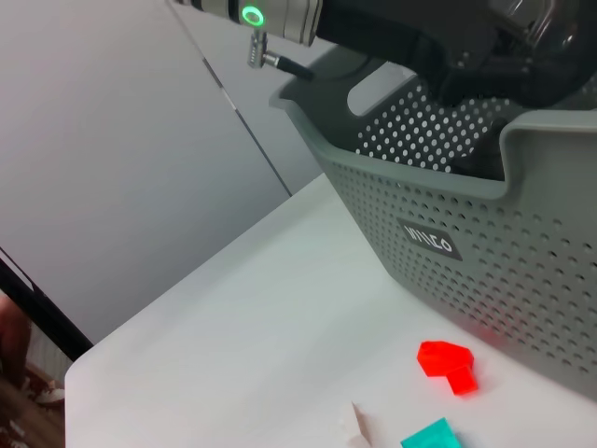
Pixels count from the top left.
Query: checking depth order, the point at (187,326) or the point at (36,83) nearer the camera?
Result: the point at (187,326)
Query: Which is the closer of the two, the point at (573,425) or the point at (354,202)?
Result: the point at (573,425)
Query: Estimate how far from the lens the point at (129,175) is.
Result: 32.5in
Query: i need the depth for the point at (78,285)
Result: 34.0in
